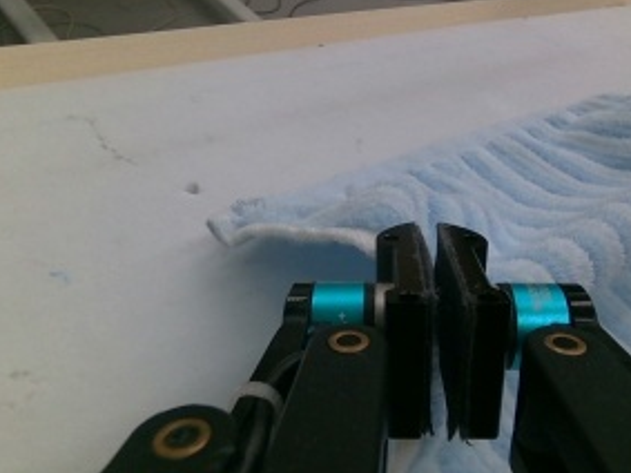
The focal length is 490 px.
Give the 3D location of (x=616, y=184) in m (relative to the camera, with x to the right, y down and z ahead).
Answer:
(0.134, -0.024, 0.201)

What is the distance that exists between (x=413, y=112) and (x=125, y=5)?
64.41 inches

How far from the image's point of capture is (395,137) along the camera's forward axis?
0.820 feet

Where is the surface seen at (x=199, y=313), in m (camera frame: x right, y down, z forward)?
(-0.038, 0.026, 0.167)

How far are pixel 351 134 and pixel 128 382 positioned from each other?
154mm

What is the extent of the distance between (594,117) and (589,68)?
154 millimetres

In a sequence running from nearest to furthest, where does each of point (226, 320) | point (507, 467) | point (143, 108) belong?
1. point (507, 467)
2. point (226, 320)
3. point (143, 108)

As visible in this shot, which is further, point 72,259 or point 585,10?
point 585,10

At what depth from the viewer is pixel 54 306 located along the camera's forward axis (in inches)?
6.46

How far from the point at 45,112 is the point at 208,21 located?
1548 millimetres

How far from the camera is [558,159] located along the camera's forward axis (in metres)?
0.21

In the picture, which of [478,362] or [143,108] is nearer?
[478,362]

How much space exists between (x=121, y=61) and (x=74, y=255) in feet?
0.44

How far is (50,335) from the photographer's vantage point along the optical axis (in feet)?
0.52

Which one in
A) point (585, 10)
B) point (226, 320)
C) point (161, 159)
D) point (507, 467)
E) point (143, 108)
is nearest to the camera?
point (507, 467)

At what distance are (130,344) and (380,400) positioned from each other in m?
0.12

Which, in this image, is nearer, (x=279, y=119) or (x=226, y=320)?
(x=226, y=320)

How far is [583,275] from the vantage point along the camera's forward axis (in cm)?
16.0

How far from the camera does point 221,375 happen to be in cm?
15.3

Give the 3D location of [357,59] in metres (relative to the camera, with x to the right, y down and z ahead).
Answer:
(0.027, -0.110, 0.300)

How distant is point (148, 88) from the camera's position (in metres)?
0.25

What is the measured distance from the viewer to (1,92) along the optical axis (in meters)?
0.23

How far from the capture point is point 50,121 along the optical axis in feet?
0.74
